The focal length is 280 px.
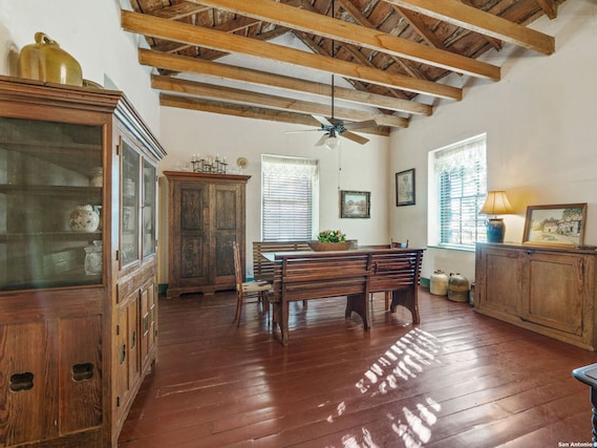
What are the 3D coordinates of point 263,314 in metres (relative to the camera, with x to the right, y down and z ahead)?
(-0.43, 1.16, 3.62)

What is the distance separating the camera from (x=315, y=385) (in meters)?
2.03

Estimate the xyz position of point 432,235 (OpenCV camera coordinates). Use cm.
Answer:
(246, 21, 494)

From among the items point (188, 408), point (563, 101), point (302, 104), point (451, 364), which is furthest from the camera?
point (302, 104)

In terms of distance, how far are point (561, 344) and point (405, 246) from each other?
1.95 m

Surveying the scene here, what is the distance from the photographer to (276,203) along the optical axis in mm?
5397

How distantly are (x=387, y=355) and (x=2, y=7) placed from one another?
327 centimetres

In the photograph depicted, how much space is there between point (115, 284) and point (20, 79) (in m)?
0.97

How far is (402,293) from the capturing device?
3.42 meters

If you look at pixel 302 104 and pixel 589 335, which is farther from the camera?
pixel 302 104

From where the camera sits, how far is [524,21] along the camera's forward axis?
330 cm

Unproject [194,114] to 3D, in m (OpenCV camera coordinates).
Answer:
(-1.79, -1.90, 4.94)

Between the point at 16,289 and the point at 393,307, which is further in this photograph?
the point at 393,307

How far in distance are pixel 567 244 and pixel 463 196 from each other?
1725 mm

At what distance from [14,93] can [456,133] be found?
500cm

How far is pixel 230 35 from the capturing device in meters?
3.13

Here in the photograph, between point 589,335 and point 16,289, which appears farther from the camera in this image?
point 589,335

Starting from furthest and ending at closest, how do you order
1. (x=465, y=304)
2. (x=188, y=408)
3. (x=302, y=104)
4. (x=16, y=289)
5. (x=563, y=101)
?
(x=302, y=104)
(x=465, y=304)
(x=563, y=101)
(x=188, y=408)
(x=16, y=289)

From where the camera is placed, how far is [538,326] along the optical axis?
287cm

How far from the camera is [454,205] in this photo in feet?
15.1

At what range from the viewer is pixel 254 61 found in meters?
4.68

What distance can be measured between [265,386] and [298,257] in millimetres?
1137

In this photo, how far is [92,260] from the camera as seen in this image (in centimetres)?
143
